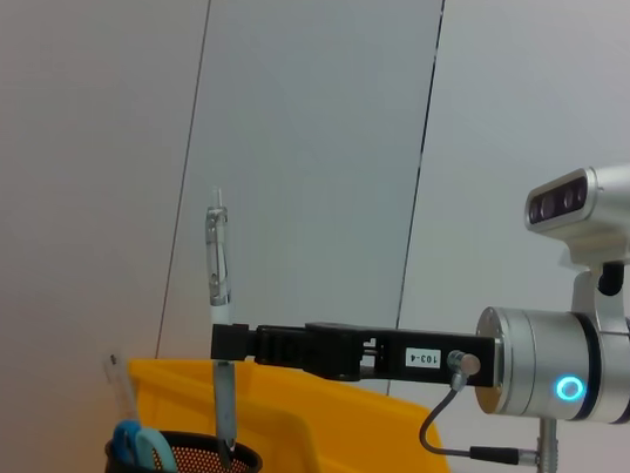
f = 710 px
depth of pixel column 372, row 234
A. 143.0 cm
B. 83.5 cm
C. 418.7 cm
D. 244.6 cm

B

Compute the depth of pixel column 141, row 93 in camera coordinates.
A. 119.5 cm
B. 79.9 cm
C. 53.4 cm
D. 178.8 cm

C

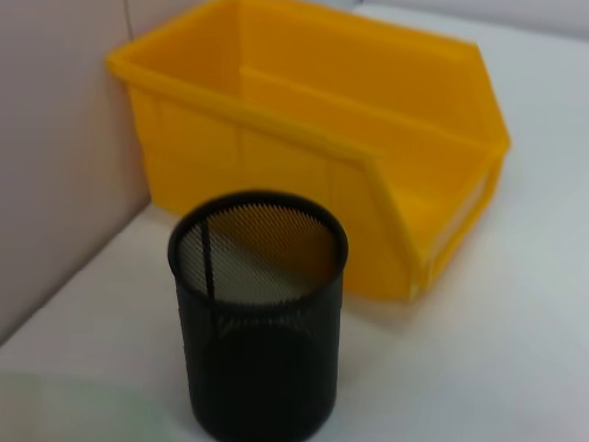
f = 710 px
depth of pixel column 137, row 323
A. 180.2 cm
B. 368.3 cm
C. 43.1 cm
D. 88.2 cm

C

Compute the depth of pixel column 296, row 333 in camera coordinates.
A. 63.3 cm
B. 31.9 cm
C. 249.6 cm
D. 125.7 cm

B

